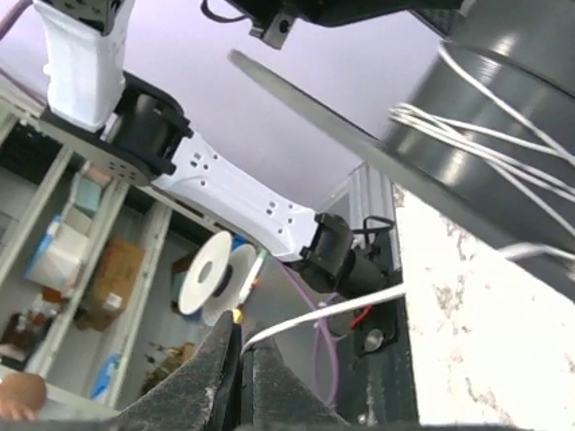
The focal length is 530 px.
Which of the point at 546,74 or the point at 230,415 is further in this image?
the point at 546,74

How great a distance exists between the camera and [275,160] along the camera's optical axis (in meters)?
0.97

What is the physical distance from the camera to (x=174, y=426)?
0.239 feet

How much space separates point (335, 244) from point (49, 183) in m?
2.33

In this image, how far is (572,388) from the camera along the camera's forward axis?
17.41 inches

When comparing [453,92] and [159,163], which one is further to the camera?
[159,163]

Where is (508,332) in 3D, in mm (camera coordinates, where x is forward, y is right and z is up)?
(525, 221, -117)

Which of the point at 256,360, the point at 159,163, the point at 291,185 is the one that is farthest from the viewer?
the point at 291,185

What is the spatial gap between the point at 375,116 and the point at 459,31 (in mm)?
714

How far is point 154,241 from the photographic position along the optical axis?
2938mm

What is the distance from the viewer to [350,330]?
28.82 inches

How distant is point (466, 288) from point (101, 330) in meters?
2.50

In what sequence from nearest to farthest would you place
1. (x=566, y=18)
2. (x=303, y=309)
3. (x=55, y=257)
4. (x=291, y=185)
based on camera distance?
(x=566, y=18), (x=303, y=309), (x=291, y=185), (x=55, y=257)

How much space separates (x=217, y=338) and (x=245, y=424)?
0.05m

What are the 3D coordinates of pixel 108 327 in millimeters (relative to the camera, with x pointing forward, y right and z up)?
(2700, -940, -589)

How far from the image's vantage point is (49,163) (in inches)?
108.57

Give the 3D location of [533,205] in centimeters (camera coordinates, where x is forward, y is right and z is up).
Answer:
(16.4, 7.6, 0.3)

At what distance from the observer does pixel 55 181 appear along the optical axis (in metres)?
2.66

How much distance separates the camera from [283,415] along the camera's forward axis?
0.254 feet

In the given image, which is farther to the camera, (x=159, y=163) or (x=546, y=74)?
(x=159, y=163)

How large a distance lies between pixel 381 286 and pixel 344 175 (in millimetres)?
318

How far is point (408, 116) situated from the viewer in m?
0.19

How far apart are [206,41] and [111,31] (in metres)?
0.45
